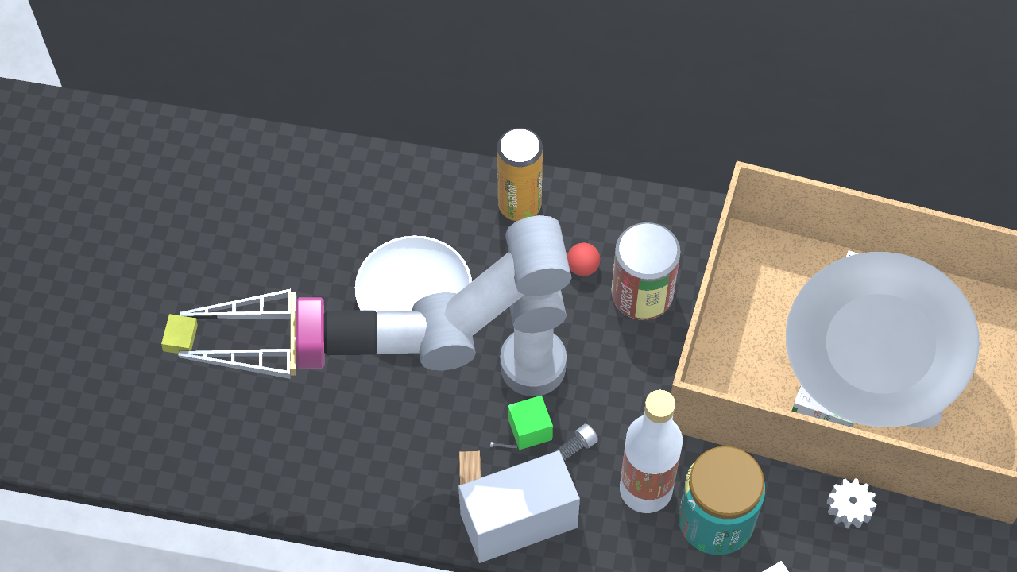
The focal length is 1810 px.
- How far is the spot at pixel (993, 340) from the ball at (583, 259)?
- 0.49 metres
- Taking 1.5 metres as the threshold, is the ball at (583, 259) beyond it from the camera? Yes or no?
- yes
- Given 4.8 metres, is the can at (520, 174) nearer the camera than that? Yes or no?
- yes
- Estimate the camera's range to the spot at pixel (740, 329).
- 2.13 metres
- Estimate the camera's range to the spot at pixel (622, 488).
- 2.02 metres
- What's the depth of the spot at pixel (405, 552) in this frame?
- 2.01 metres
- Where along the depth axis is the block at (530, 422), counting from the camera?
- 2.04 metres
